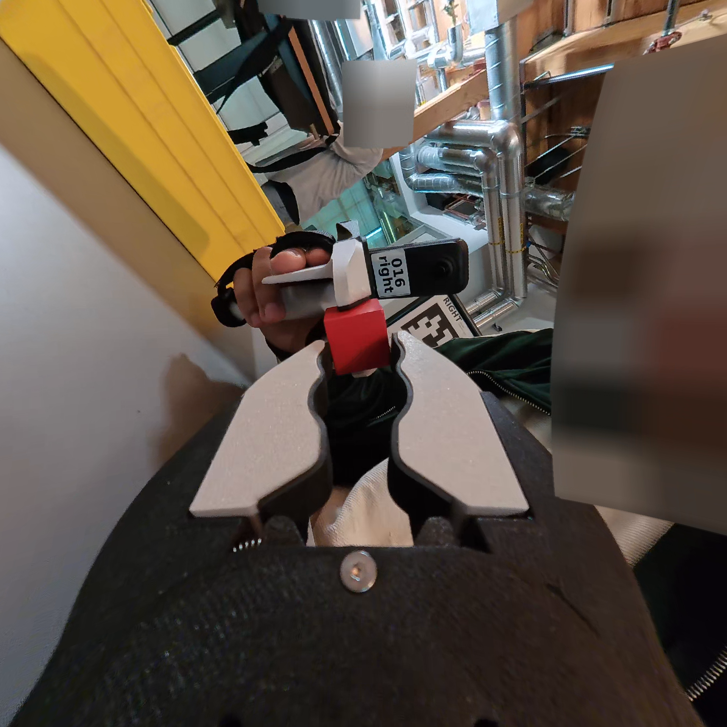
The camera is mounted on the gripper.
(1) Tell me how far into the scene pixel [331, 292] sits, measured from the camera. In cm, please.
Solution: 19 centimetres.
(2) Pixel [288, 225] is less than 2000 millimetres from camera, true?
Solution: Nope.
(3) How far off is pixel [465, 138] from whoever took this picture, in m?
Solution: 2.52 metres.
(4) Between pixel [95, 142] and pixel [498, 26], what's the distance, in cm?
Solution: 287 centimetres.
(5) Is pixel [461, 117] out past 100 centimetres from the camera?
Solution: Yep.
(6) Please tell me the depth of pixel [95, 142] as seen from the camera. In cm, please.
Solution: 27 centimetres.
